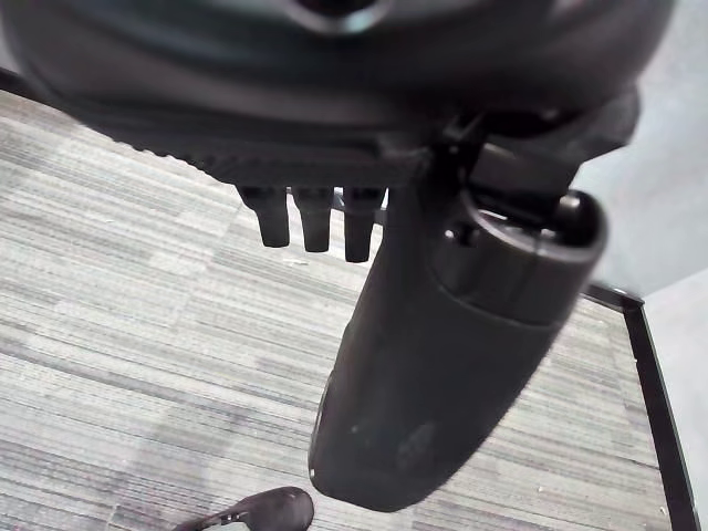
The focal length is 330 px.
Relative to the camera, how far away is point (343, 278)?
0.766 m

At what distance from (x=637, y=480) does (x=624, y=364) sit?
0.292 m

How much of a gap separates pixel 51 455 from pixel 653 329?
1292 millimetres

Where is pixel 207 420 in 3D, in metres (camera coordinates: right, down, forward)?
(-0.242, 0.236, 0.545)

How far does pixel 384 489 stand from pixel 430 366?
1.92 inches

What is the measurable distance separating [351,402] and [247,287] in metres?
0.630

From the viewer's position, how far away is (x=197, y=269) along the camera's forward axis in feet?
2.203

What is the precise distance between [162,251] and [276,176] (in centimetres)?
70.4

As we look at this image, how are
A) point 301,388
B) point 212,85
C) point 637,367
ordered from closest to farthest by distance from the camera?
point 212,85, point 301,388, point 637,367

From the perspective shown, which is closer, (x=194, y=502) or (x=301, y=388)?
(x=194, y=502)

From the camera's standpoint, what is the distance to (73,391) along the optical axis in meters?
0.510

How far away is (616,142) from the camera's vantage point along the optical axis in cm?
5.4

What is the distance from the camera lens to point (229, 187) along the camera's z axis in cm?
80.2

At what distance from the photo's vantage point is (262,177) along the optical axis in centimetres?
7.1

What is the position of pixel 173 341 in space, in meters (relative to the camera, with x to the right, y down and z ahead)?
(-0.323, 0.115, 0.590)

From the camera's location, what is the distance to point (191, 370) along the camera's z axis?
1.888ft

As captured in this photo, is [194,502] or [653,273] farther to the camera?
[653,273]

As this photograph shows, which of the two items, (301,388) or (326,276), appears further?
(326,276)

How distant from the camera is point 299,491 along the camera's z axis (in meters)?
0.528

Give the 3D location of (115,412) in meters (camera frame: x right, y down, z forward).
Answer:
(-0.370, 0.210, 0.514)

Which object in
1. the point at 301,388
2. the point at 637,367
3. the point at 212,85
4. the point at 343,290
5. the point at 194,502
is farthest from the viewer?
the point at 637,367

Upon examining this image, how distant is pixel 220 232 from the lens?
73.1 cm

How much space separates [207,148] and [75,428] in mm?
627
